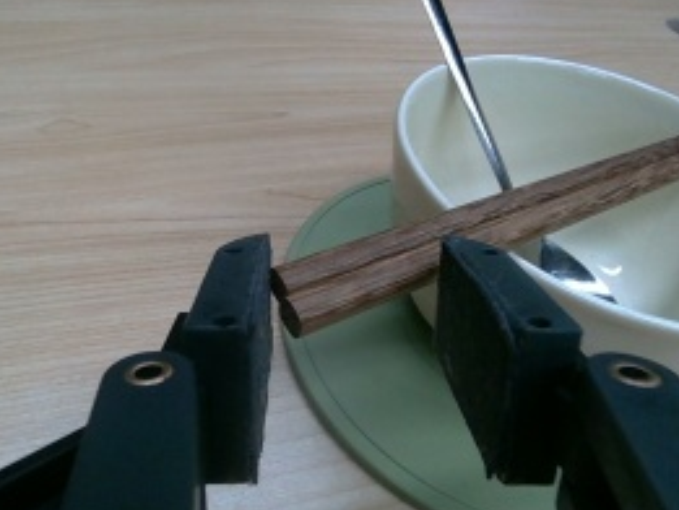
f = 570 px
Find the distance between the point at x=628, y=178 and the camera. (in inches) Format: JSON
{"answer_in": 5.9}
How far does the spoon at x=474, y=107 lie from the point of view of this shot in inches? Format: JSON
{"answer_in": 7.3}
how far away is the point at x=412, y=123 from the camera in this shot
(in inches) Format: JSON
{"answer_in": 6.8}
